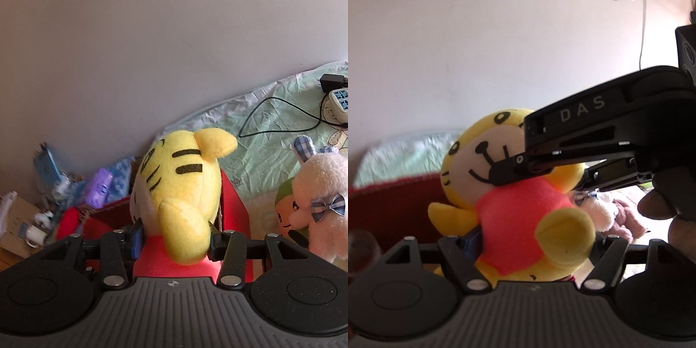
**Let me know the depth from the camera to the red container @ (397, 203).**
23.2 centimetres

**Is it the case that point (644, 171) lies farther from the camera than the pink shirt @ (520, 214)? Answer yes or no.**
no

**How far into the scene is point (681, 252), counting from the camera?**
7.1 centimetres

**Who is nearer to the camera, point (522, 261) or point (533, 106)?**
point (522, 261)

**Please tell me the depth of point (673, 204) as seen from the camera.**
8.7 centimetres

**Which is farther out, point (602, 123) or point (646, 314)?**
point (602, 123)

